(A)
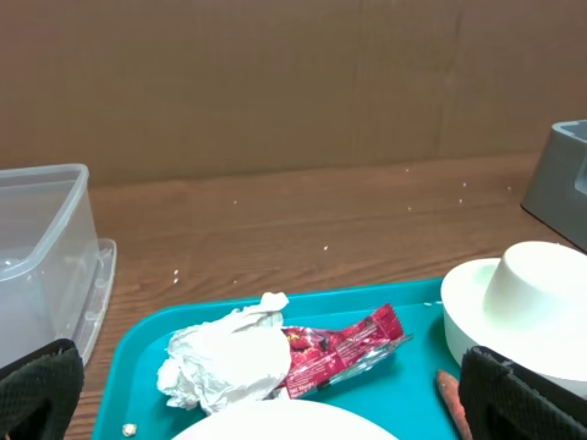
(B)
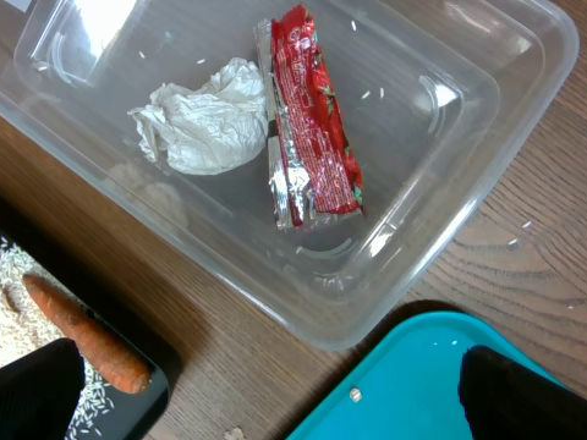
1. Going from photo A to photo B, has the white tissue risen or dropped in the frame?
risen
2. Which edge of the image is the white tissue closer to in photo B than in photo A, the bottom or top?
top
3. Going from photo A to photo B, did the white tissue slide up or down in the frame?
up
